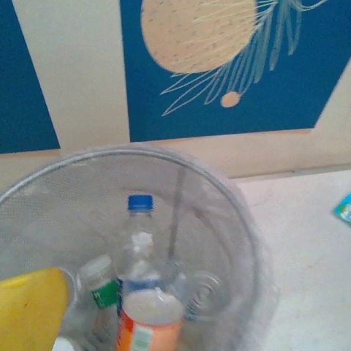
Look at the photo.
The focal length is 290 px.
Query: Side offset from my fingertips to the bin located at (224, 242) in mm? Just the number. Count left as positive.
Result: -17
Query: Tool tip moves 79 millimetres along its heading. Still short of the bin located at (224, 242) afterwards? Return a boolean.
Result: true
